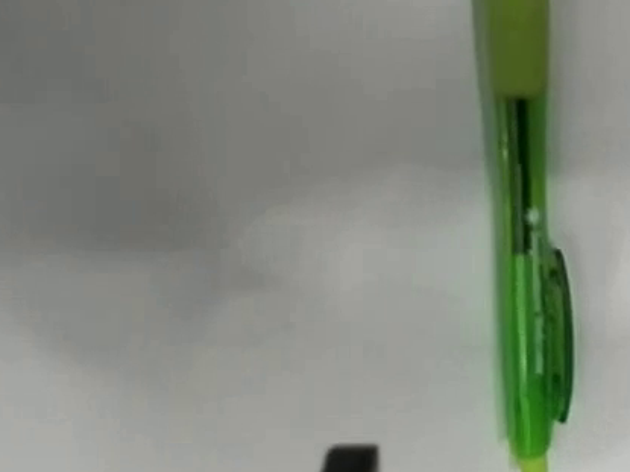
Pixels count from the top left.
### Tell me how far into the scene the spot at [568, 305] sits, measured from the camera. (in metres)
0.217 m

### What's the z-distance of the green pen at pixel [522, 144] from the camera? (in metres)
0.203 m

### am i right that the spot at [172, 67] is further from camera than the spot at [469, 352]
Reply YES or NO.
NO

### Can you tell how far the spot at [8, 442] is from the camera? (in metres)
0.218 m

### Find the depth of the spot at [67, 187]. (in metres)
0.200 m

